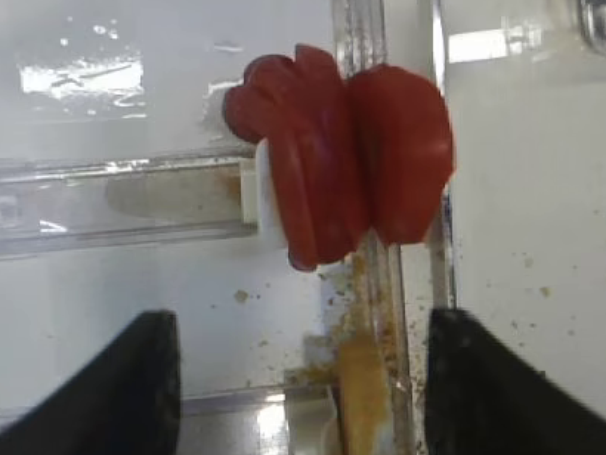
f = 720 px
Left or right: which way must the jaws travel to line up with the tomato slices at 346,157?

It's right for the tomato slices at 346,157.

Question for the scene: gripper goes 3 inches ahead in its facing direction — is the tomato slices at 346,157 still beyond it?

Yes

